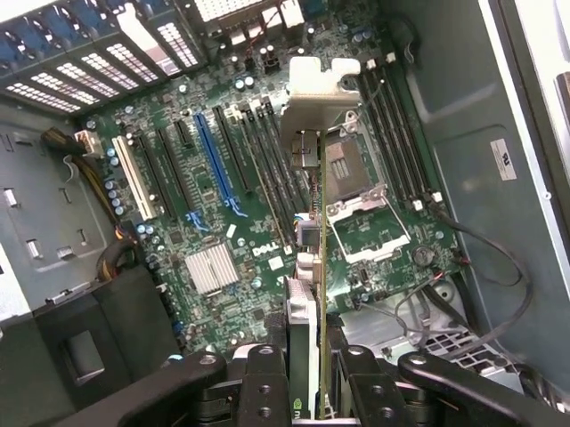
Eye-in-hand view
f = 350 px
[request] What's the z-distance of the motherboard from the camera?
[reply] approx. 36.1 cm
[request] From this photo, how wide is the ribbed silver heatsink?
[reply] approx. 4.2 cm
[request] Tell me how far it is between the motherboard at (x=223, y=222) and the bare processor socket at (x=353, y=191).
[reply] approx. 13.7 cm
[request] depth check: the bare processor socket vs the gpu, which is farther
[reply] the bare processor socket
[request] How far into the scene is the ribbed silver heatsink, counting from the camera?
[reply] approx. 35.5 cm
